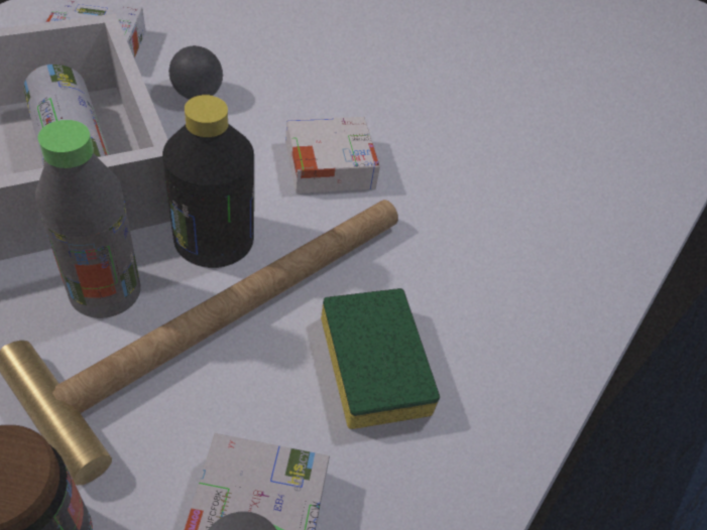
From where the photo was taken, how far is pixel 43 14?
2.555 feet

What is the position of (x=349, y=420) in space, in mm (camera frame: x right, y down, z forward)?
(-3, 109, 497)

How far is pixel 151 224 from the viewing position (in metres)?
0.605

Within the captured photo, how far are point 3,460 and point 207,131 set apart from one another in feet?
0.815

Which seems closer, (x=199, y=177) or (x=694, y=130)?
(x=199, y=177)

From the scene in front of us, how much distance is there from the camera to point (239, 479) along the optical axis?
17.53 inches

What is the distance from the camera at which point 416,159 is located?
2.290ft

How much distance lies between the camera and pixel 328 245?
58.2 centimetres

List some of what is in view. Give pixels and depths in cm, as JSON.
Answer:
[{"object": "sponge", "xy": [378, 358], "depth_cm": 51.5}, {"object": "bottle", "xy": [210, 185], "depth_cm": 51.3}, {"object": "hammer", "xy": [162, 345], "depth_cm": 50.7}]

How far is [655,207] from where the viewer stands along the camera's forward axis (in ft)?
2.276

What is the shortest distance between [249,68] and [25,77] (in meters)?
0.219

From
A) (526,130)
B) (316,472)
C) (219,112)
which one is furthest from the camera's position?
(526,130)

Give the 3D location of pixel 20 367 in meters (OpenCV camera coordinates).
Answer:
(-0.224, 0.069, 0.480)

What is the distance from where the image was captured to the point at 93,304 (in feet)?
1.734

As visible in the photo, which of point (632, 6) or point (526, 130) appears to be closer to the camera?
point (526, 130)

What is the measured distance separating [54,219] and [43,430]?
137 millimetres

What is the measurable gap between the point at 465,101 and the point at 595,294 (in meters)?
0.269

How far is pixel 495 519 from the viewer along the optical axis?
476 millimetres
